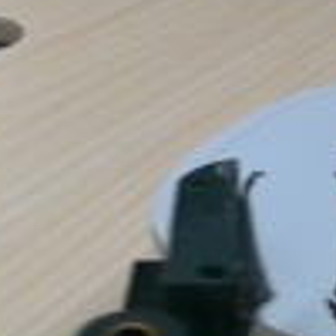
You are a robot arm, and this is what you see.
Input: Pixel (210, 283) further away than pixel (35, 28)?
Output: no
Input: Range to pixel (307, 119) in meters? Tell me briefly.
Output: The range from the camera to pixel (307, 119) is 0.18 meters.
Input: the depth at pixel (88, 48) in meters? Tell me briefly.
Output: Measured from the camera, pixel (88, 48) is 0.46 meters away.
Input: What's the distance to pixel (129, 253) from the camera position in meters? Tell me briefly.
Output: The image puts pixel (129, 253) at a depth of 0.31 meters.
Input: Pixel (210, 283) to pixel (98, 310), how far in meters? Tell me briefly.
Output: As the crow flies, pixel (210, 283) to pixel (98, 310) is 0.21 meters.
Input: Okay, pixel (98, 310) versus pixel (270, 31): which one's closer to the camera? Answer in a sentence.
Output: In this photo, of pixel (98, 310) and pixel (270, 31), the one closer to the camera is pixel (98, 310).
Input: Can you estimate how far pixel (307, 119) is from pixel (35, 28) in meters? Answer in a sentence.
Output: A straight line from pixel (35, 28) to pixel (307, 119) would be 0.33 meters long.
